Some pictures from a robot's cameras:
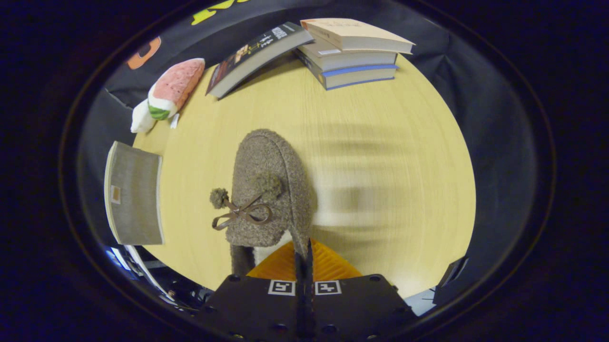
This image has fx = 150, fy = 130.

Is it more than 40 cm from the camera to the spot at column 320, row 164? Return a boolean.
false
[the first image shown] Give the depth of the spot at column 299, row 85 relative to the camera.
approx. 24.9 cm
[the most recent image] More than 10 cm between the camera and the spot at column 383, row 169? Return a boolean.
true
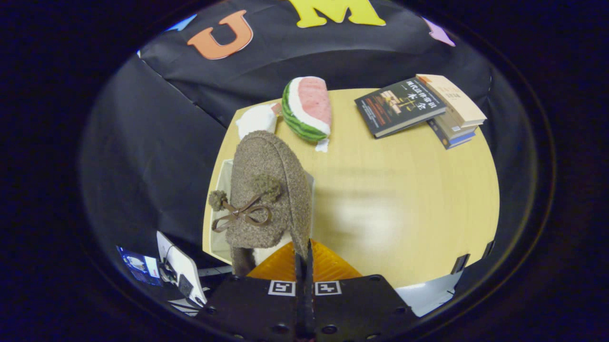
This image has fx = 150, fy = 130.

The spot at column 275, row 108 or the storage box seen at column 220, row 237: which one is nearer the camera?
the storage box seen at column 220, row 237
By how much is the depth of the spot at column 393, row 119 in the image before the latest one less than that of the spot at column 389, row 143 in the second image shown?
19.3 cm
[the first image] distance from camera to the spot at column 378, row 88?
approx. 22.8 cm
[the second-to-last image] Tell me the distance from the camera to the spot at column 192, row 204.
approx. 22.2 cm
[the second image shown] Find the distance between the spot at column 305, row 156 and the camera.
approx. 46.8 cm
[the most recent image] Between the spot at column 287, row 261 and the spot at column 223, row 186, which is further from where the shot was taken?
the spot at column 223, row 186
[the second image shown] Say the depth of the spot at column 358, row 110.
approx. 47.8 cm
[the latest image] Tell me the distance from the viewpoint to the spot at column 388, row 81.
approx. 52.0 cm
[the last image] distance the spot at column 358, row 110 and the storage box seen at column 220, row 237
approx. 60.6 cm
